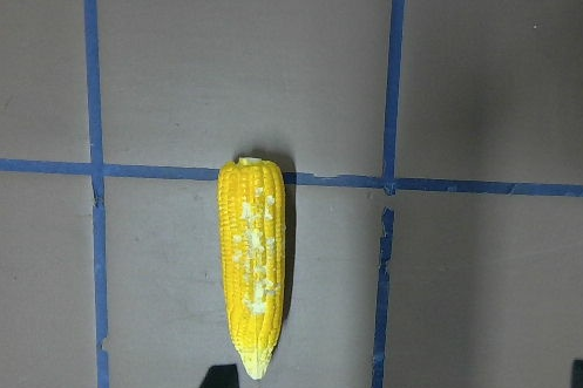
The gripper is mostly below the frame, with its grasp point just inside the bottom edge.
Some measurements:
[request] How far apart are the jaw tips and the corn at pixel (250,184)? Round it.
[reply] 26 centimeters, roughly.
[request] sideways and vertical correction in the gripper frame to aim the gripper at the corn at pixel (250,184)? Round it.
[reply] Move 9 centimeters to the left and 3 centimeters up.
